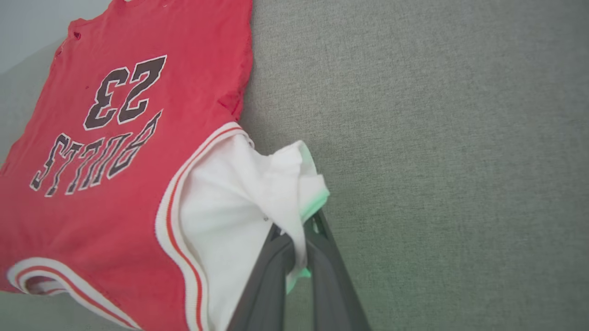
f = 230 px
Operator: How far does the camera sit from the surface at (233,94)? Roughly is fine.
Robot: The camera is 20 cm from the surface at (233,94).
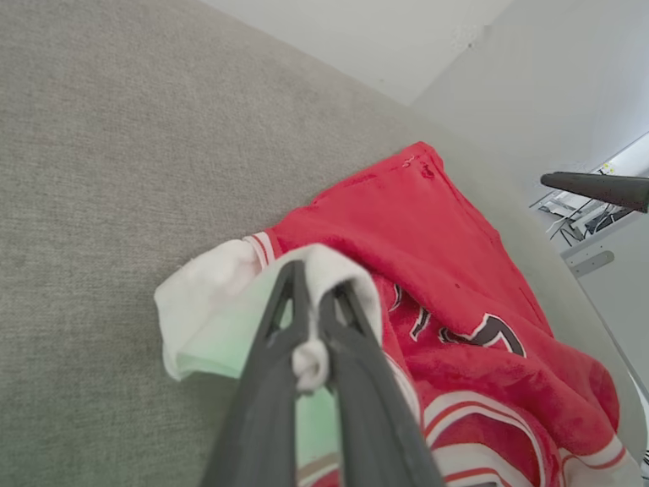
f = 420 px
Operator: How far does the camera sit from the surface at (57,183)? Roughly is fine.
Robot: The camera is 17 cm from the surface at (57,183).
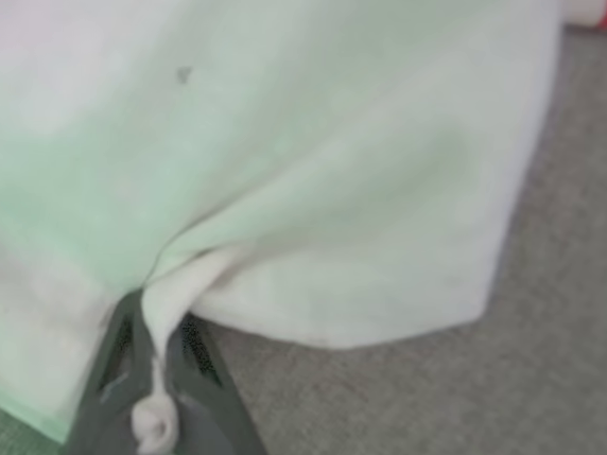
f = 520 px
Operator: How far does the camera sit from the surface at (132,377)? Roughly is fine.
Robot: The camera is 7 cm from the surface at (132,377).
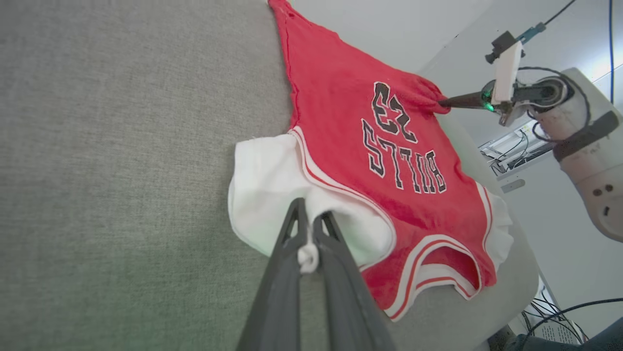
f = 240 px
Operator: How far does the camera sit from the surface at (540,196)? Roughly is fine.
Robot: The camera is 128 cm from the surface at (540,196).
